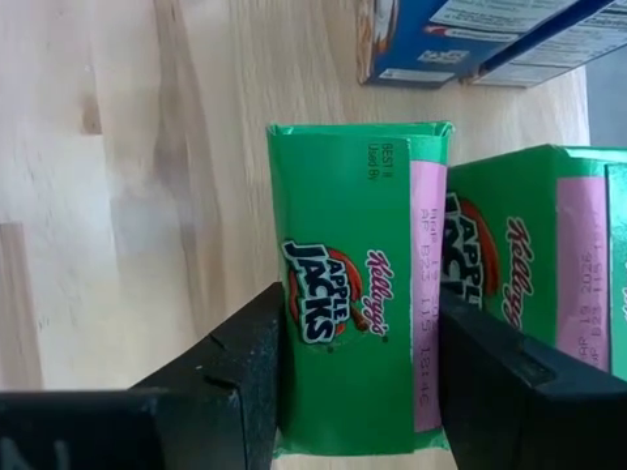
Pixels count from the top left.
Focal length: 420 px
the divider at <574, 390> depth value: No divider visible
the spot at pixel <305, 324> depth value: 0.09 m
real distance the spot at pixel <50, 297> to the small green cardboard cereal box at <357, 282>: 0.21 m
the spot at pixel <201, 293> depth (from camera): 0.25 m
